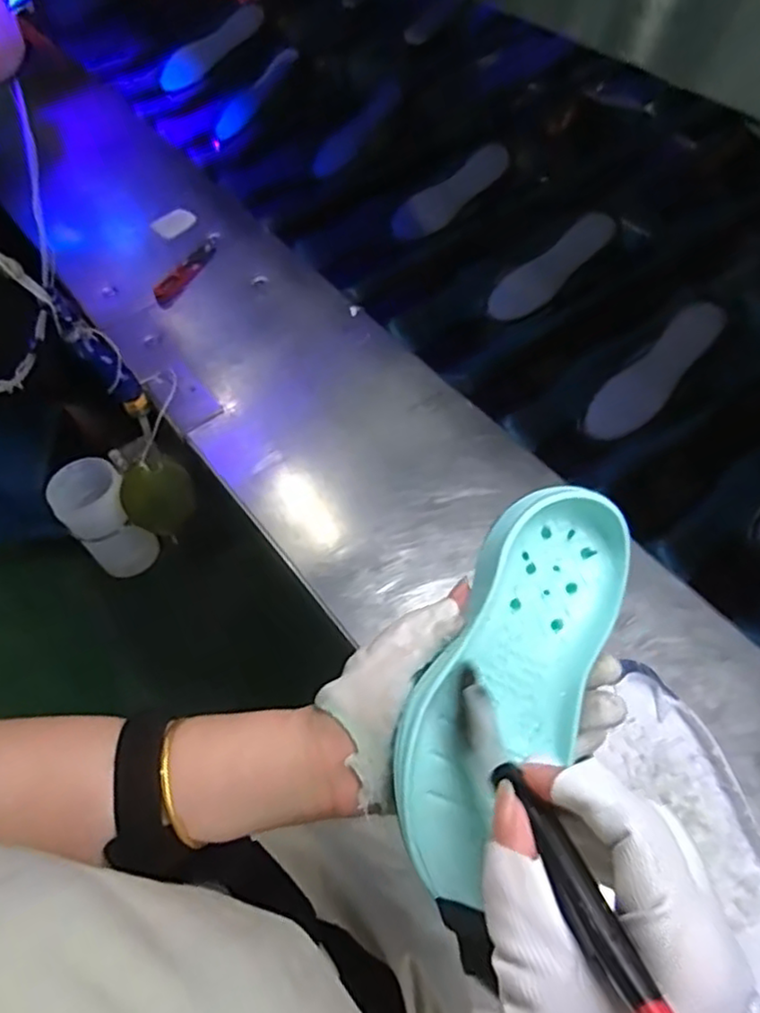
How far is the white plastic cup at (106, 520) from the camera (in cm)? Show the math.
Opposite edges: (70, 462), (136, 576)
Real span parallel to the image plane: about 13.9 cm
Span in the image = sqrt((136 - 70)^2 + (576 - 462)^2) = 132 px
Focal length: about 670 px
Distance from the camera = focal length * real span / span in the image = 670 * 13.9 / 132 = 70.6 cm
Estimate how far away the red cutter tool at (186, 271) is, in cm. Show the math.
Opposite edges: (155, 299), (218, 239)
Real span parallel to the image plane: about 9.9 cm
Span in the image = sqrt((218 - 155)^2 + (299 - 239)^2) = 87 px
Distance from the camera = focal length * real span / span in the image = 670 * 9.9 / 87 = 76.2 cm
